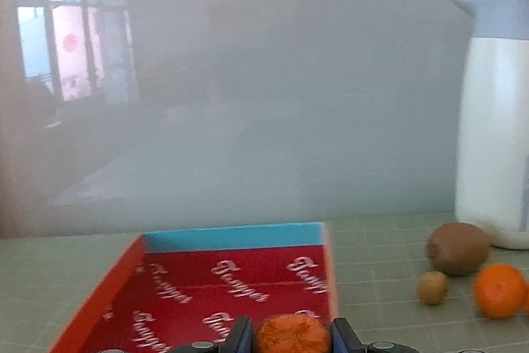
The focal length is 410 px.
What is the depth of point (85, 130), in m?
0.492
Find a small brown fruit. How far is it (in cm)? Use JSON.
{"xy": [430, 284], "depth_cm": 30.5}
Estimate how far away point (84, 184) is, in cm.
52.3
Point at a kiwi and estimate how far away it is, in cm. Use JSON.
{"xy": [458, 247], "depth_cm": 33.1}
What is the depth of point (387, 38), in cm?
42.0
